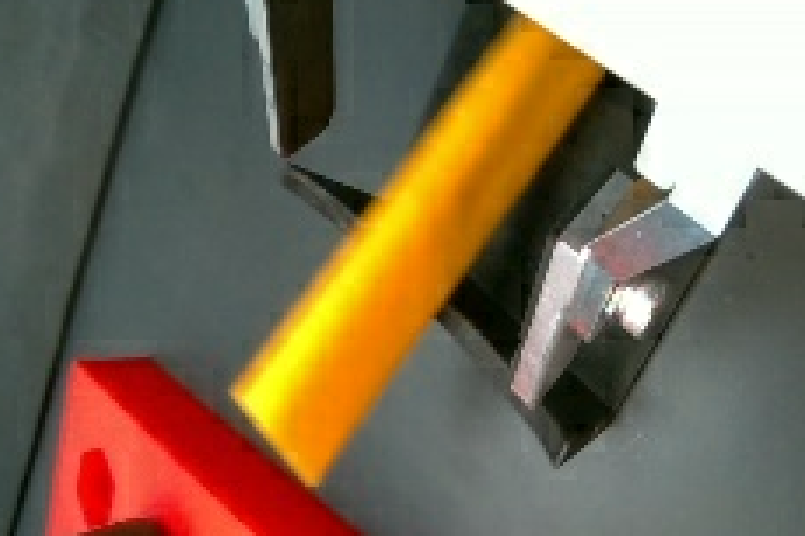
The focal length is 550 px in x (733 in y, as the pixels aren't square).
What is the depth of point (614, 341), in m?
0.200
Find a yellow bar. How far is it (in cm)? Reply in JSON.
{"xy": [341, 348], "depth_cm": 14.4}
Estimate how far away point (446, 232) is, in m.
0.157
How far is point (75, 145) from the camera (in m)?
0.368
